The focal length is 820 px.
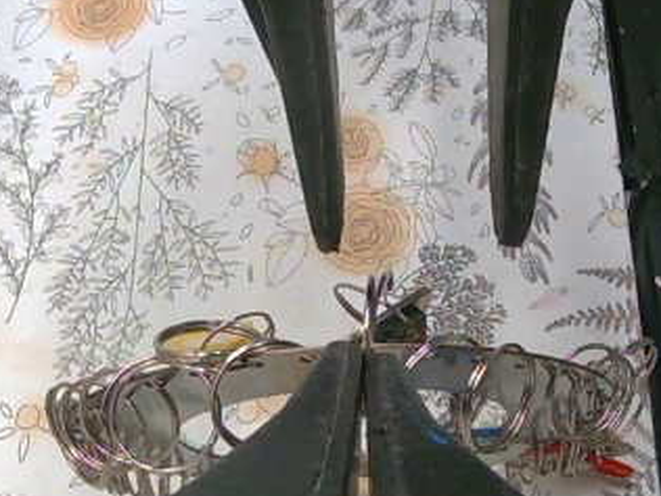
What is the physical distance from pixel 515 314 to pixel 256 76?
157mm

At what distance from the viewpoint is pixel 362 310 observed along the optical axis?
0.318 meters

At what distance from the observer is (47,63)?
0.381 meters

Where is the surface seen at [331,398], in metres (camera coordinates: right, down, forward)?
(0.000, 0.021, 0.114)

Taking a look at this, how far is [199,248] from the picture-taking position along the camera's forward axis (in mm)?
335

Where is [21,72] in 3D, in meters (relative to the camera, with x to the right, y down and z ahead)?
(-0.139, -0.080, 0.380)

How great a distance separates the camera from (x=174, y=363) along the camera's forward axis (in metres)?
0.160

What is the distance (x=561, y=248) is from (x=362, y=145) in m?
0.094

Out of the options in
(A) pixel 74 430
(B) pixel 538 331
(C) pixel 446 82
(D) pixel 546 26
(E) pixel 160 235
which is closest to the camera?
(D) pixel 546 26

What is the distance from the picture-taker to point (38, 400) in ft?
1.020

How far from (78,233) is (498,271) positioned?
0.171m

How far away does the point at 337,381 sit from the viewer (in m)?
0.121

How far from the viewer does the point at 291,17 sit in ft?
0.407

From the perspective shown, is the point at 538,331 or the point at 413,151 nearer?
the point at 538,331

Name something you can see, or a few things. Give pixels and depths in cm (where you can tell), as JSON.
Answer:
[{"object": "red tag", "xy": [605, 461], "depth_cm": 28.2}, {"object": "blue tag", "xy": [482, 432]}, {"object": "keyring", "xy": [145, 423]}]

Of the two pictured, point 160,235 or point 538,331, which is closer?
point 538,331

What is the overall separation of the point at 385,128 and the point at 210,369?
0.710 ft

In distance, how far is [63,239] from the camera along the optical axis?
0.341 metres
